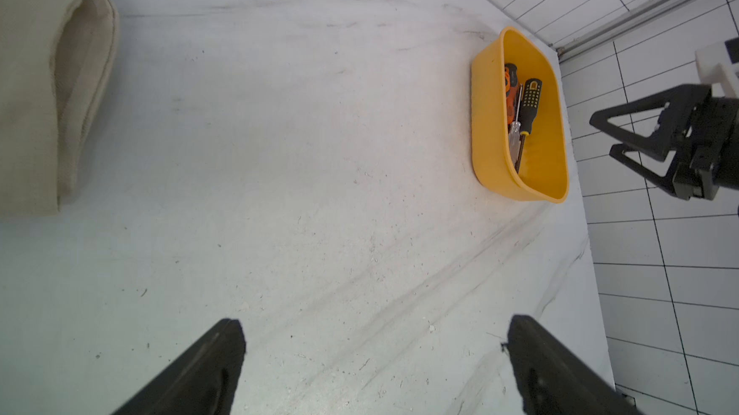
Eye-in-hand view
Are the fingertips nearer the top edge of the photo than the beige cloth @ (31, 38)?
No.
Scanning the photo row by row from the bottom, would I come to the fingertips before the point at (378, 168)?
Yes.
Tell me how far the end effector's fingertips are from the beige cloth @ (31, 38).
Distance is 22.9 centimeters.
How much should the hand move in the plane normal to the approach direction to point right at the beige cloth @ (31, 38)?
Shift 18.6 centimeters left and 7.6 centimeters up.
